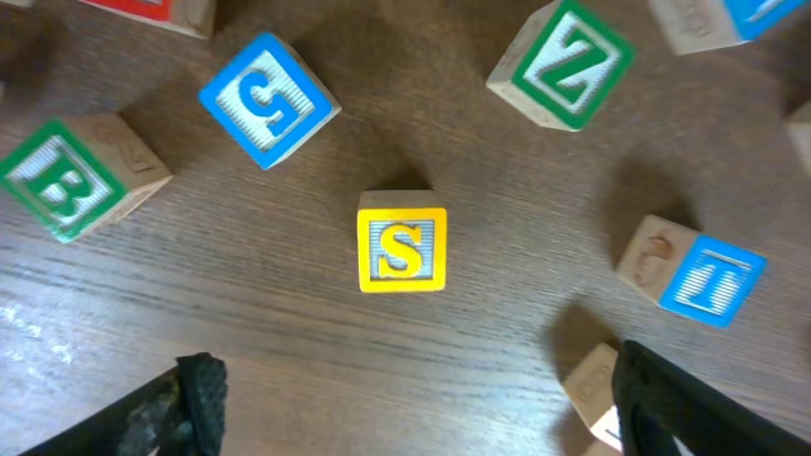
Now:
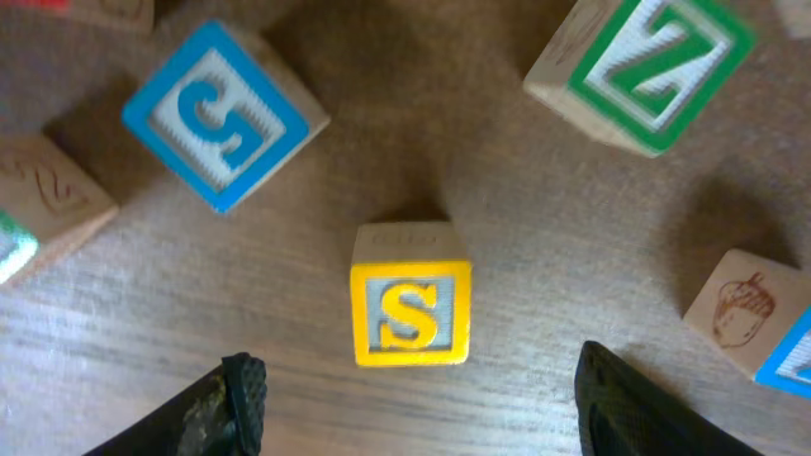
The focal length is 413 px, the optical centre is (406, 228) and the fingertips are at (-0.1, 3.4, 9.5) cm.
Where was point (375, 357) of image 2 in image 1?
[375, 285]
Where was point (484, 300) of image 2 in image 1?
[459, 255]
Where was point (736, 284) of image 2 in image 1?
[651, 239]
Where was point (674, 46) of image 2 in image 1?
[583, 54]
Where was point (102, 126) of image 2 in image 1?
[165, 111]
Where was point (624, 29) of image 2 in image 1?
[548, 42]
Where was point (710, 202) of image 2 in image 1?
[630, 176]
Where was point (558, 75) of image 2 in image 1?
[506, 75]
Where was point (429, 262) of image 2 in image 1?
[416, 208]
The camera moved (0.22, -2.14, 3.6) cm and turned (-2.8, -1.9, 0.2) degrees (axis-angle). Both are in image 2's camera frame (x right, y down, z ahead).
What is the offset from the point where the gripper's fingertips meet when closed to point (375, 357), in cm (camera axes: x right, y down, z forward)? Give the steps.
Same point in image 1: (375, 285)
Lens distortion: small
With the camera's turn undone = (375, 285) rotated by (2.8, 1.9, -0.2) degrees = (389, 265)
Disparity in y = 265 - 357 = -92 px
Pixels from centre = 265 - 228 = 37 px
Depth = (focal length * move down - pixels from centre * move ahead) / disparity = (413 * (-2.14) - 37 * 3.6) / (-92) = (-883.82 - 133.2) / (-92) = -1017.02 / (-92) = 11.1 cm
Right of the camera = (x - centre x) * depth / focal length = (375 - 406) * 11.1 / 413 = -0.8 cm
Down from the camera = (y - centre y) * depth / focal length = (357 - 228) * 11.1 / 413 = 3.5 cm
Offset = (right, down, depth) - fingertips = (-0.8, 3.5, 11.1) - (-0.1, 3.4, 9.5) = (-0.7, 0.1, 1.6) cm
If I closed now, would that point be between the fingertips? maybe
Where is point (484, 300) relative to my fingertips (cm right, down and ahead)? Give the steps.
Same point in image 1: (459, 255)
Lens distortion: small
With the camera's turn undone = (459, 255) rotated by (2.8, 1.9, -0.2) degrees = (473, 235)
Disparity in y = 235 - 300 = -65 px
Pixels from centre = 235 - 228 = 7 px
Depth = (focal length * move down - pixels from centre * move ahead) / disparity = (413 * (-2.14) - 7 * 3.6) / (-65) = (-883.82 - 25.2) / (-65) = -909.02 / (-65) = 14.0 cm
Right of the camera = (x - centre x) * depth / focal length = (484 - 406) * 14.0 / 413 = 2.6 cm
Down from the camera = (y - centre y) * depth / focal length = (300 - 228) * 14.0 / 413 = 2.4 cm
Offset = (right, down, depth) - fingertips = (2.6, 2.4, 14.0) - (-0.1, 3.4, 9.5) = (2.7, -1.0, 4.5) cm
If I closed now, would that point be between the fingertips? no
